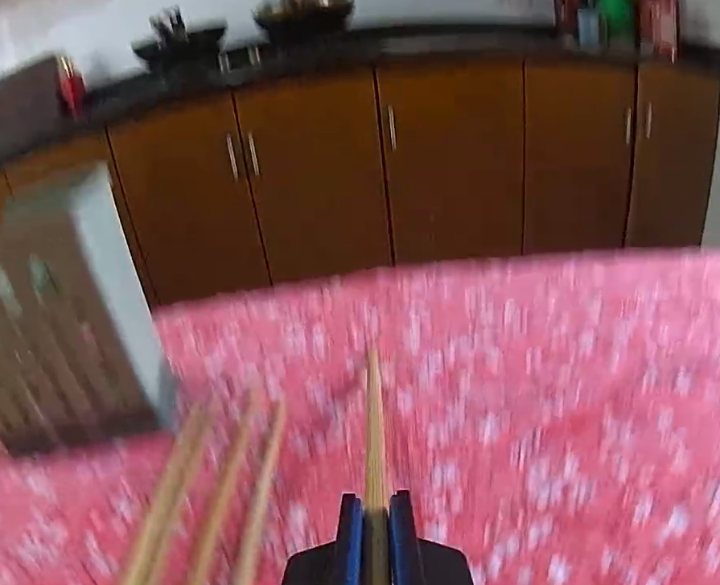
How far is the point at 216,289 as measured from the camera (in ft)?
5.082

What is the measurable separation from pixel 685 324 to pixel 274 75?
1.211 metres

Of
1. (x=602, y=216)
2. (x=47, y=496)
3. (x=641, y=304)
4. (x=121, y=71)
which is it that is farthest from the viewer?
(x=121, y=71)

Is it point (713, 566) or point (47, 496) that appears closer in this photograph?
point (713, 566)

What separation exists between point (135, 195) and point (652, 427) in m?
1.450

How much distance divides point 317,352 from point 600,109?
140.6cm

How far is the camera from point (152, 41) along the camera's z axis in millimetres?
1328

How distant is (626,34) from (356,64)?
108.1cm

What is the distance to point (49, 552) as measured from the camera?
19.3 cm

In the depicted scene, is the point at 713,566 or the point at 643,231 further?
the point at 643,231

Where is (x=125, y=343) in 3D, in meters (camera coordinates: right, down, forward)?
(-0.122, 0.022, 0.237)

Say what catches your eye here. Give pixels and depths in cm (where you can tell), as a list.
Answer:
- single chopstick (376, 416)
- utensil holder (48, 335): 22.5 cm

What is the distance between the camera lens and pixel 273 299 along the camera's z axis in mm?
386

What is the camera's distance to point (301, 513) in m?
0.210

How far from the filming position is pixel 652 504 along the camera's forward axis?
0.185 metres

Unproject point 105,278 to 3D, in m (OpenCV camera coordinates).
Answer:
(-0.123, -0.011, 0.219)

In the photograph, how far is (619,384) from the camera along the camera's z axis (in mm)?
262

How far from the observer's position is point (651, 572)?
6.07 inches
